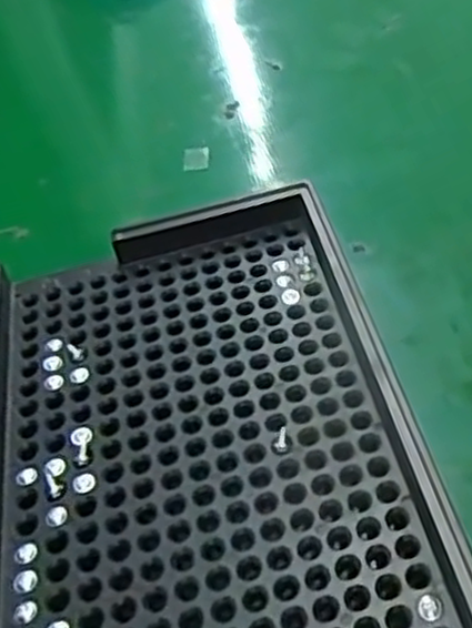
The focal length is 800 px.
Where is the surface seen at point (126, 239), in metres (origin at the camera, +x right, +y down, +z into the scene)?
(-0.029, -0.021, 0.222)

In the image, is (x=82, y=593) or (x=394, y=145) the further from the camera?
(x=394, y=145)

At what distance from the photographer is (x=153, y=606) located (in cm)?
16.3

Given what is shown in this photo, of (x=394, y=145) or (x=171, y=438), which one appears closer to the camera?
(x=171, y=438)

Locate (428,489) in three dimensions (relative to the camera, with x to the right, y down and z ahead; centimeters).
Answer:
(3.9, 3.5, 16.5)

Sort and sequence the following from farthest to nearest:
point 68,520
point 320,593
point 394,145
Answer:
point 394,145, point 68,520, point 320,593

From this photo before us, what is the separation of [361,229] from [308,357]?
0.06 meters

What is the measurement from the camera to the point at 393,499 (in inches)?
6.54

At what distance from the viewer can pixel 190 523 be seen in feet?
0.57

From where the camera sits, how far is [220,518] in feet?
0.56

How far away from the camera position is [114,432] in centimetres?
19.2

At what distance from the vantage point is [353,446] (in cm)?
17.5

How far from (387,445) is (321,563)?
28mm

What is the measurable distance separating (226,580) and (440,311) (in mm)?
90

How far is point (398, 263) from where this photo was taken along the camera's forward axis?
0.751ft

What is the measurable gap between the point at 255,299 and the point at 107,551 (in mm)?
69

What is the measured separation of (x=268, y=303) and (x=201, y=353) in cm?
2.1

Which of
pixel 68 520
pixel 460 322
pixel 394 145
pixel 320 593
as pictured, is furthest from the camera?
pixel 394 145

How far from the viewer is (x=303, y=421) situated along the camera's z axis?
18.2cm

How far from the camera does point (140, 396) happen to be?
7.75 inches

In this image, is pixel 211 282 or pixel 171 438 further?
pixel 211 282

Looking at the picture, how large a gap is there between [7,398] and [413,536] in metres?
0.10

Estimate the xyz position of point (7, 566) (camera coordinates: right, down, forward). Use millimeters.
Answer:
(-44, 48, 175)
